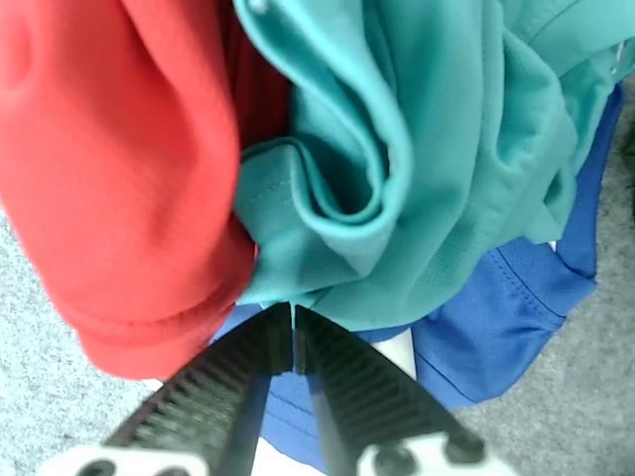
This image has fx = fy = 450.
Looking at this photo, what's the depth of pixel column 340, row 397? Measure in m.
0.092m
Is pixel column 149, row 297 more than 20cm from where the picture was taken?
no
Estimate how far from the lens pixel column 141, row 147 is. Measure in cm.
6.9cm
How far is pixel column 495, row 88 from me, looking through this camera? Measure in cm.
12.1cm
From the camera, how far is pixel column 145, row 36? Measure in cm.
6.5cm
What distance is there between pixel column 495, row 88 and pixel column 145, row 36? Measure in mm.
93mm
